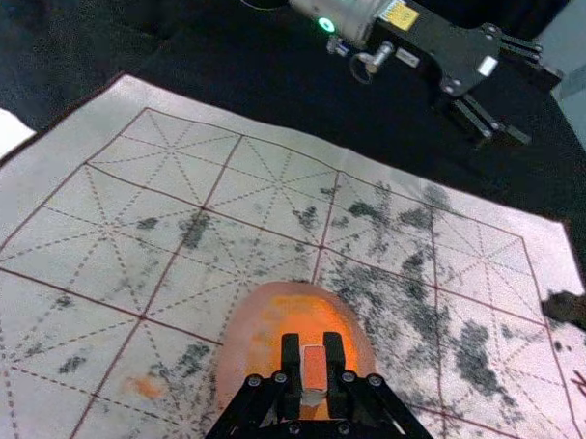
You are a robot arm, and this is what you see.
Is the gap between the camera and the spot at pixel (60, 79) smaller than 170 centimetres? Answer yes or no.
yes

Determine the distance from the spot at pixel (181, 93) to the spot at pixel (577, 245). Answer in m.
I get 0.441 metres.

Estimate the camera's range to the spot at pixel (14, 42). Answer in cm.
Around 79.8 centimetres.

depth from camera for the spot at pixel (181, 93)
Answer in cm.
Looks like 39.6 centimetres.

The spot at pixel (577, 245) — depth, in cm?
Roughly 38.9 centimetres.

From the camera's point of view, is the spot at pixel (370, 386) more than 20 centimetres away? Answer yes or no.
no

